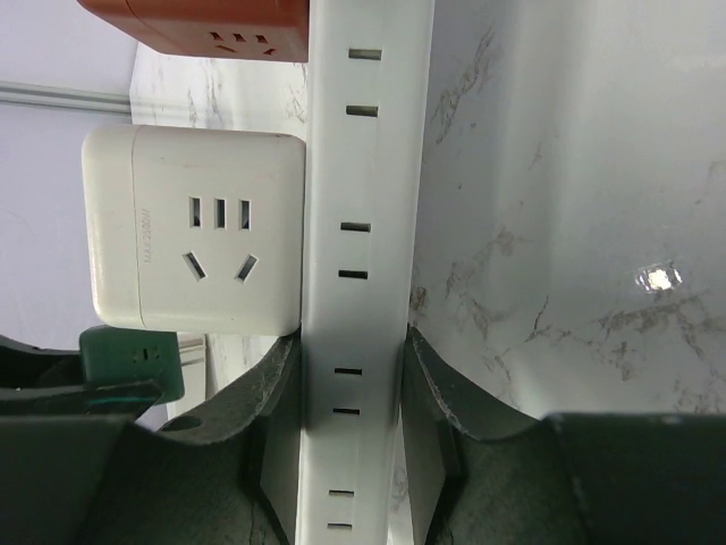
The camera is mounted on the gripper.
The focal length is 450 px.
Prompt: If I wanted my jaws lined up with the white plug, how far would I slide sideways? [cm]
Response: 4.1 centimeters left

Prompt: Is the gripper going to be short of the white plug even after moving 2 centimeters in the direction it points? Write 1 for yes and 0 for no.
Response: 0

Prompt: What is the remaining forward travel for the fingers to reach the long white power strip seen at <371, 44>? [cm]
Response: 2.9 centimeters

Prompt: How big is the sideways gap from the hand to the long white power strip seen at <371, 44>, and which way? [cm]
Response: 0.5 centimeters right

